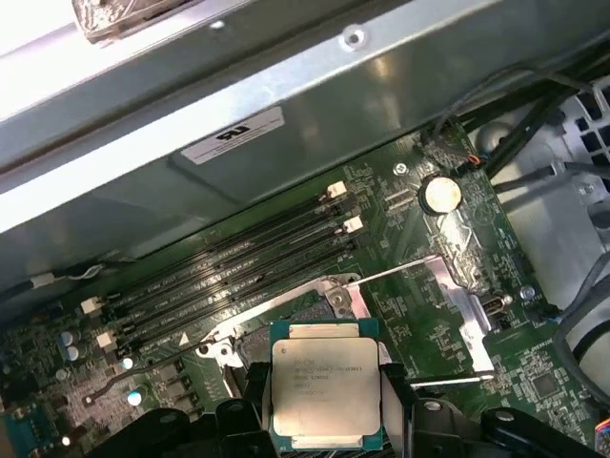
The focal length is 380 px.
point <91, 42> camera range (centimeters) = 24.4
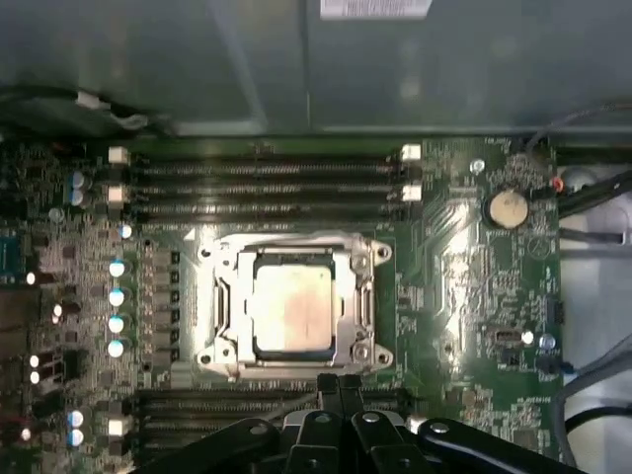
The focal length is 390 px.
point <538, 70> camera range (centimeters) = 14.4
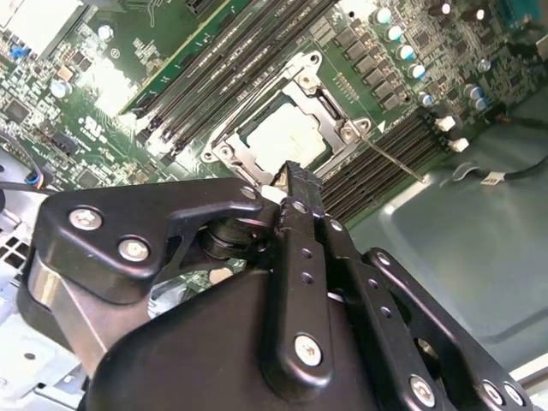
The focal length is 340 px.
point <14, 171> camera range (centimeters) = 24.1
